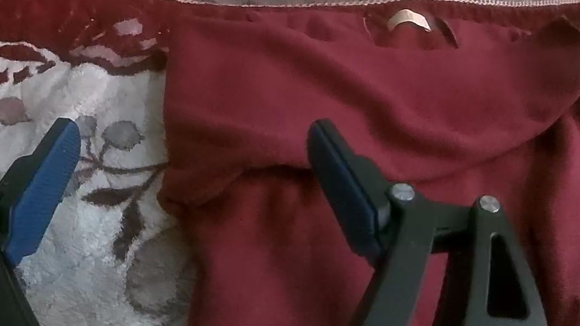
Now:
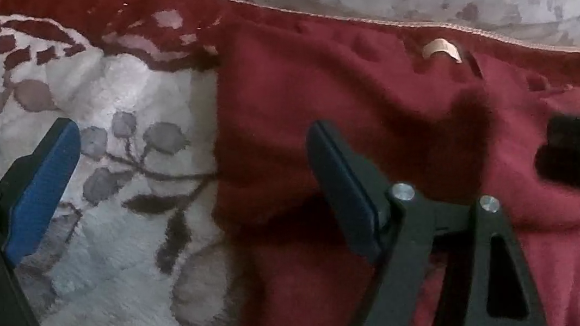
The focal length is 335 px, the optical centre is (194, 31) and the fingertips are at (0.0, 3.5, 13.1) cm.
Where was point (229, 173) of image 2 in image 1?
[182, 162]
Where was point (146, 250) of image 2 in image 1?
[103, 238]
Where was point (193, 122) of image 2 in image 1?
[148, 118]
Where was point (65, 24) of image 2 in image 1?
[37, 44]
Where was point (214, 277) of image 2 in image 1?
[166, 261]
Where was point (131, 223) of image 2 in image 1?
[90, 215]
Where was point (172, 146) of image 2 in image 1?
[127, 141]
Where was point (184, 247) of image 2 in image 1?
[138, 235]
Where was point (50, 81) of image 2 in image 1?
[24, 97]
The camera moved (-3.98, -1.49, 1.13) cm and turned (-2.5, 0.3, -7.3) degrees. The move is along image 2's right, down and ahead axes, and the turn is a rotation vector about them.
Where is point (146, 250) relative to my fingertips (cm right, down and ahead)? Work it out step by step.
Match in image 1: (103, 238)
Lens distortion: too large to triangulate
Estimated depth ≈ 14.9 cm
Right of the camera ≈ -2.5 cm
Down from the camera ≈ 11.6 cm
From the fingertips = (right, down, depth) - fingertips = (-2.5, 11.6, 14.9) - (0.0, 3.5, 13.1) = (-2.5, 8.1, 1.8) cm
Is that point where the fingertips would close? no
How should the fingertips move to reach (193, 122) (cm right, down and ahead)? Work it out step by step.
Match in image 1: (148, 118)
Lens distortion: small
With the camera's turn undone = (148, 118) rotated by (2.5, -0.3, 7.3) degrees = (137, 96)
Disparity in x = 137 - 193 = -56 px
Pixels from centre = 137 - 194 = -57 px
Depth = (focal length · move right - pixels from centre · move ahead) / disparity = (335 · (-3.98) - (-57) · 1.13) / (-56) = (-1333.3 - (-64.41)) / (-56) = -1268.89 / (-56) = 22.7 cm
Right of the camera = (x - centre x) · depth / focal length = (193 - 194) · 22.7 / 335 = -0.1 cm
Down from the camera = (y - centre y) · depth / focal length = (122 - 31) · 22.7 / 335 = 6.2 cm
From the fingertips = (right, down, depth) - fingertips = (-0.1, 6.2, 22.7) - (0.0, 3.5, 13.1) = (-0.1, 2.7, 9.6) cm
Is that point where the fingertips would close? no
